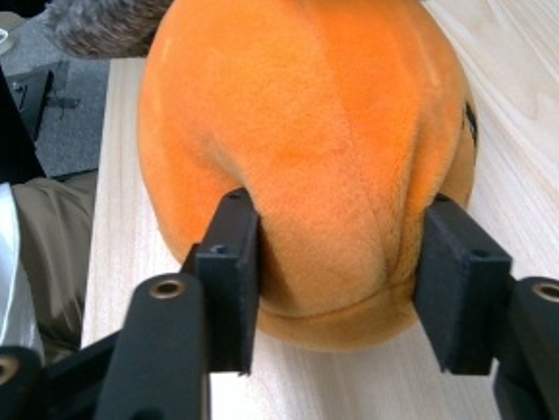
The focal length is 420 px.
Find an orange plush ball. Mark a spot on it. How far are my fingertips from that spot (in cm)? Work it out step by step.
Where the fingertips would meet: pixel (325, 212), depth ≈ 11.2 cm
Orange plush ball: pixel (304, 91), depth ≈ 8.4 cm
Ahead = object depth - fingertip depth = 8.4 - 11.2 = -2.8 cm
Right of the fingertips ≈ -0.6 cm
Down from the fingertips ≈ -2.6 cm
Distance = sqrt(ahead^2 + right^2 + down^2) = sqrt((-2.8)^2 + (-0.6)^2 + (-2.6)^2) = 3.9 cm
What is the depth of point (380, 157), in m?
0.084
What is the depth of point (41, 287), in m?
0.284
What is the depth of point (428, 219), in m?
0.087
